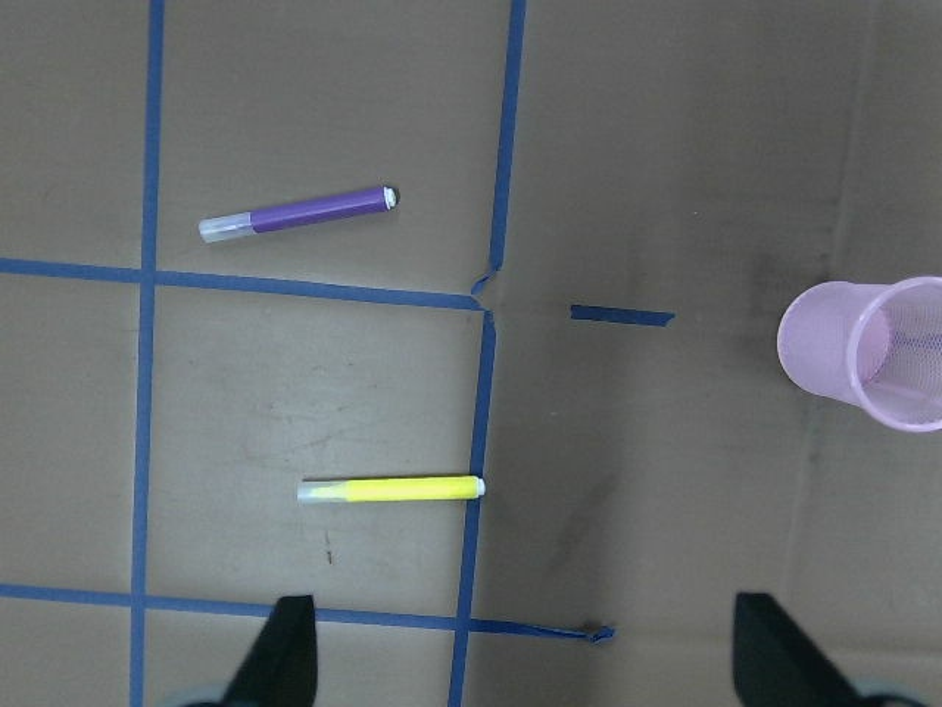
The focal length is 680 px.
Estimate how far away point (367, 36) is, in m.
0.458
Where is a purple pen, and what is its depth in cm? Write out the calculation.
Position in the image: (298, 217)
Edge pixels: (199, 232), (397, 196)
Size in pixels = sqrt((397 - 199)**2 + (232 - 196)**2) = 201 px
Actual size ~ 13.7 cm
Depth = focal length * actual size / size in pixels = 680 * 13.7 / 201 = 46.3 cm
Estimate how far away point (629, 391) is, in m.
0.490
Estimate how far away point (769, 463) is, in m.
0.498
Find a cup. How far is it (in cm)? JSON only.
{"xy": [869, 355], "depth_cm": 47.6}
